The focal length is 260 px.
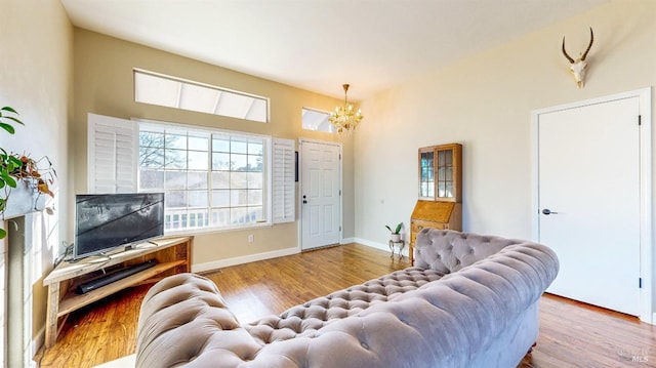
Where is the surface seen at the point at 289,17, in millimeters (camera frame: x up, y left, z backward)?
(1780, 412, -2801)

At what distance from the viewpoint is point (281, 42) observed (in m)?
3.28

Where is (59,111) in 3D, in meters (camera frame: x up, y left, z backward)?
(0.70, 2.58, -2.52)

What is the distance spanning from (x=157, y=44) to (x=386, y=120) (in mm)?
3740

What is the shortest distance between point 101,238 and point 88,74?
1.98 meters

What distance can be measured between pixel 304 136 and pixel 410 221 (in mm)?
2411

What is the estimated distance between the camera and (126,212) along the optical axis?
2.75m

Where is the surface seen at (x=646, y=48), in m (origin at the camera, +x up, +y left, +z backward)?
(1.25, -2.95, -2.42)

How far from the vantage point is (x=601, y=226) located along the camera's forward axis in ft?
8.78

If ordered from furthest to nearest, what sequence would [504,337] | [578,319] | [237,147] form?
[237,147] > [578,319] > [504,337]

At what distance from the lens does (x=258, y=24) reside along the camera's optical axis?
2904mm

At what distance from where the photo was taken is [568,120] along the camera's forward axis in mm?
2877

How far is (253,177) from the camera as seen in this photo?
4430mm

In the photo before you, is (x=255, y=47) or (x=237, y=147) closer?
(x=255, y=47)

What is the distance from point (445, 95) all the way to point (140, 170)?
14.7ft

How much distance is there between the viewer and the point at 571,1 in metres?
2.58

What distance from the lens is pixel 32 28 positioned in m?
1.92

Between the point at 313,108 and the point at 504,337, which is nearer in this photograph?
the point at 504,337

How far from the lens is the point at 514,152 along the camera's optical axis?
10.8 ft

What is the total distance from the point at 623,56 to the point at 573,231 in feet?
5.86

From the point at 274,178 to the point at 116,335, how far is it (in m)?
2.77

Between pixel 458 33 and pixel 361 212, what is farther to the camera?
pixel 361 212

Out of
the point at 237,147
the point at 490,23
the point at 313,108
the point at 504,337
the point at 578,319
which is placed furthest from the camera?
the point at 313,108
